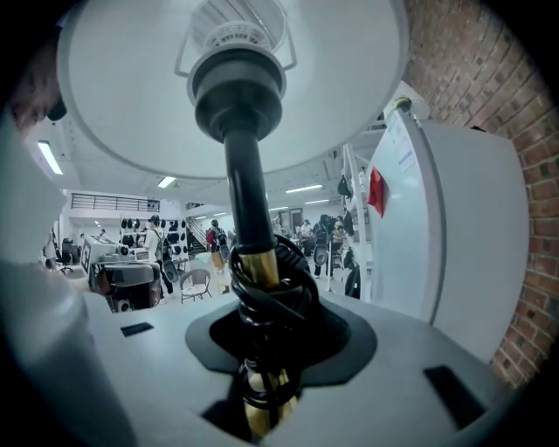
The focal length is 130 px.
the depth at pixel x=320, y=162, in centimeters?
around 313.1 centimeters
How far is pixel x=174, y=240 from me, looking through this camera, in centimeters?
around 339.1 centimeters
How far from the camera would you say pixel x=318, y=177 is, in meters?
around 4.158 meters
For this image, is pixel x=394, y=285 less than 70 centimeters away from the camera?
yes
